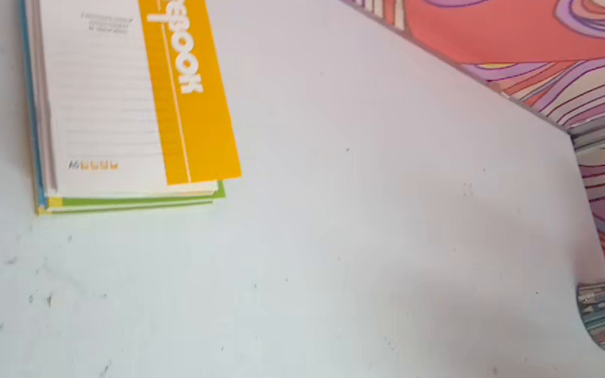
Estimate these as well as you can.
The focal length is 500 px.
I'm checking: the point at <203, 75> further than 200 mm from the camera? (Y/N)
Y
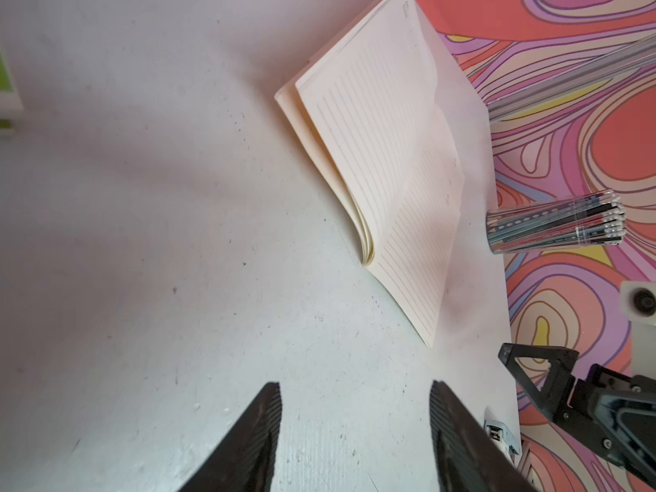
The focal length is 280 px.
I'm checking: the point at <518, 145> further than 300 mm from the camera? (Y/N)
Y
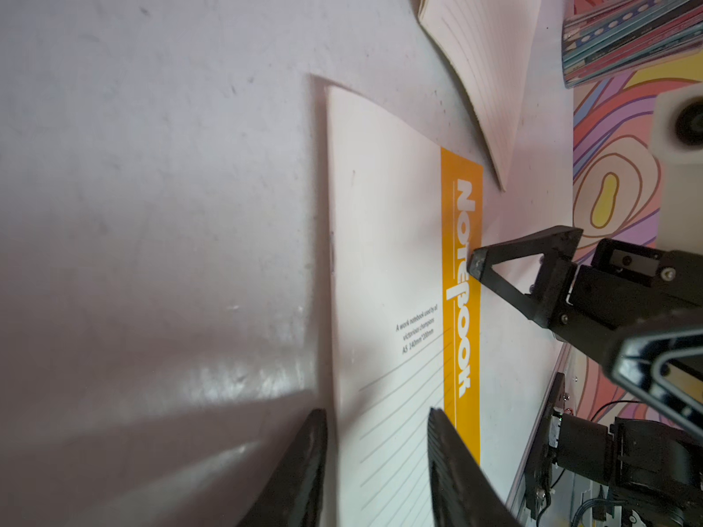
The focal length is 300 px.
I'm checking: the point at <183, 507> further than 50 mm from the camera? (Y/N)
Y
